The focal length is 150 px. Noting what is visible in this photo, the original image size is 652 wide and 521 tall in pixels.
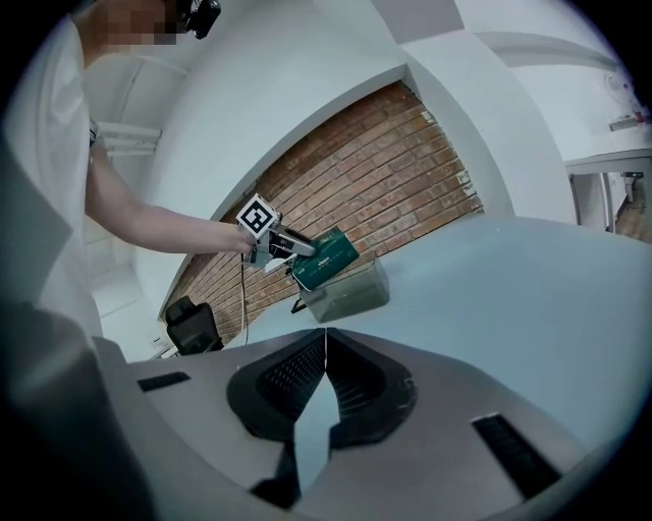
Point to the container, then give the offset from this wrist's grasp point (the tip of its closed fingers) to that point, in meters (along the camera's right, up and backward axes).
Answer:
[350,291], offset (0.059, -0.024, -0.230)

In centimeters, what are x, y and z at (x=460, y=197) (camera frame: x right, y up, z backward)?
(56.2, 25.0, -50.9)

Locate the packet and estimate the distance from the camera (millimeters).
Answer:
(324,258), 365 millimeters

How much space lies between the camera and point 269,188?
2.510 feet

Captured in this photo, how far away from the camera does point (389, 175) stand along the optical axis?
1.917 feet

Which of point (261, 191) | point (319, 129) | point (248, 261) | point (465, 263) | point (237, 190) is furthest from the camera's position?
point (261, 191)

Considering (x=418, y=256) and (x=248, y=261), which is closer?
(x=248, y=261)

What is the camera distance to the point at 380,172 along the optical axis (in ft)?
1.940

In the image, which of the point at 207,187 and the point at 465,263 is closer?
the point at 465,263

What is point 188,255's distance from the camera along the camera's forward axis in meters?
1.033

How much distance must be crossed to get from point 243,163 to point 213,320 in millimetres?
1195

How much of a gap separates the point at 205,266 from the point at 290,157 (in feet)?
3.738

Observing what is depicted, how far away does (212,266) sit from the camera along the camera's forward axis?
1094mm

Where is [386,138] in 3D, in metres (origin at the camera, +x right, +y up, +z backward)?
(0.252, 0.505, -0.541)

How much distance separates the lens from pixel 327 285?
355 mm

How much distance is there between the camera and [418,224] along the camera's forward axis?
0.600m

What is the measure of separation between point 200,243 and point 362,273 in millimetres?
382

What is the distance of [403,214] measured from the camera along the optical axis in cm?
60.8

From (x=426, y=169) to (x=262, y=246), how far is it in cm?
68.2
